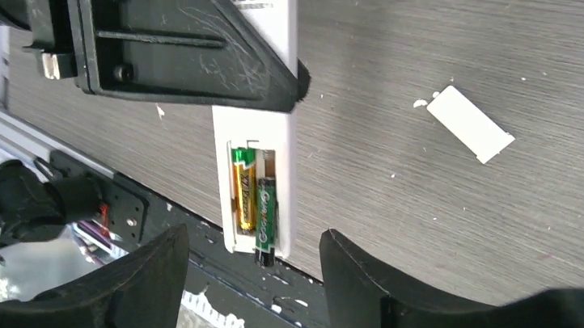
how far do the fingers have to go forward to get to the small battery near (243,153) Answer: Around 34mm
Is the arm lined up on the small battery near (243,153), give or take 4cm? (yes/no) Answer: Yes
